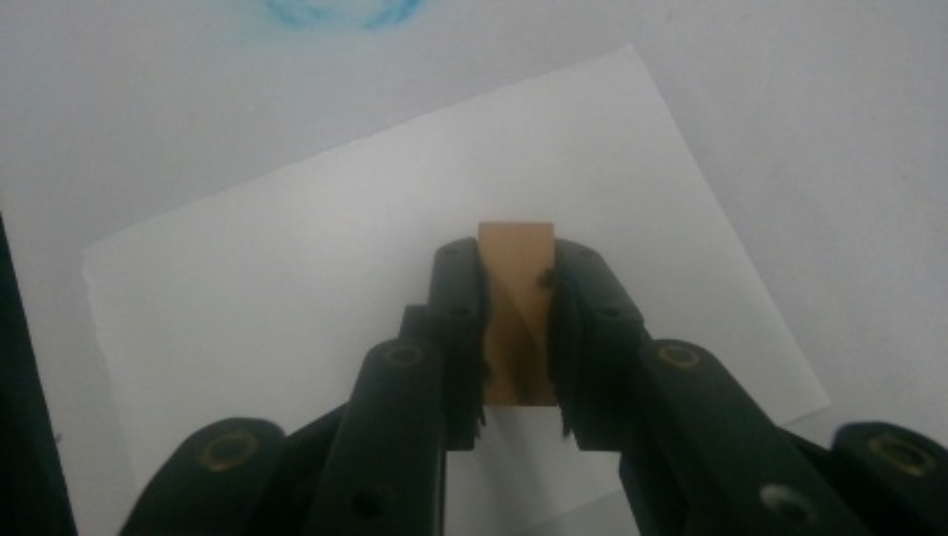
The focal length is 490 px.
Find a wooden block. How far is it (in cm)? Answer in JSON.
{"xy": [517, 302], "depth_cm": 9.5}
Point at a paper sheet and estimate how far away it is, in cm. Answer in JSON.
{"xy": [336, 291], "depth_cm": 11.6}
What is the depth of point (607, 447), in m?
0.080
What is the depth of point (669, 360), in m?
0.070
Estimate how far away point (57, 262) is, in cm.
12.0
